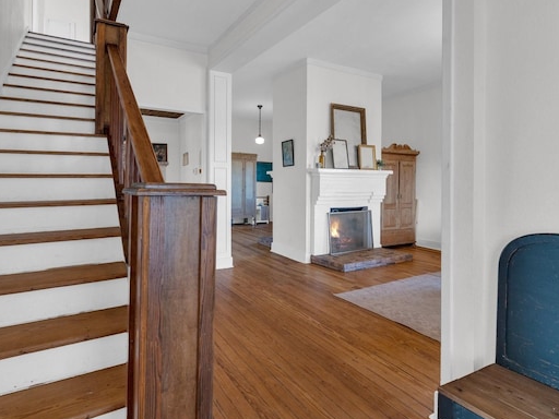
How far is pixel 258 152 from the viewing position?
31.2ft

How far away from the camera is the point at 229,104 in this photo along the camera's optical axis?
4467 mm

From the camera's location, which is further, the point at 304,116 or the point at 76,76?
the point at 304,116

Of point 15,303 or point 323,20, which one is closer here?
point 15,303

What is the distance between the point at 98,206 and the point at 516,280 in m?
2.21

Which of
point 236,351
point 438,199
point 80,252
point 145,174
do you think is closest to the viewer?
point 145,174

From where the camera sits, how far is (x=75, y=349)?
126 cm

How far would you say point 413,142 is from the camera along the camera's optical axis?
6.49 m

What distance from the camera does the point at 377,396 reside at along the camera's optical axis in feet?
5.64

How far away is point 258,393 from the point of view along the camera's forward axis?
1685 millimetres

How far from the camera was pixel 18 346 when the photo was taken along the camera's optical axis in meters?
1.18

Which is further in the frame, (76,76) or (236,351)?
(76,76)

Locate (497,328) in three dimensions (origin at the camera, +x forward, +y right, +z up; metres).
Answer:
(1.39, 0.90, -0.50)

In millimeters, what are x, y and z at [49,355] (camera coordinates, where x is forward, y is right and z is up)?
(1211, -931, -590)

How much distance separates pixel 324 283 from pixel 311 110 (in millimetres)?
2506

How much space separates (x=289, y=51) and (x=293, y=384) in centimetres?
399

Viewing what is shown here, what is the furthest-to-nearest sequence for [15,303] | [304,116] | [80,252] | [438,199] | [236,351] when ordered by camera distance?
[438,199] → [304,116] → [236,351] → [80,252] → [15,303]

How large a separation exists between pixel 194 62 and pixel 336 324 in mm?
3763

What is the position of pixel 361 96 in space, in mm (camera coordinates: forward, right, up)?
(5229, 1298, 1806)

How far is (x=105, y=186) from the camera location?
2.14 metres

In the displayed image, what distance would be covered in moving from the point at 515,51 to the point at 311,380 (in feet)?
6.03

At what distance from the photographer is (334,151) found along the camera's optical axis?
487cm

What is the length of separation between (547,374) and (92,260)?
211 cm
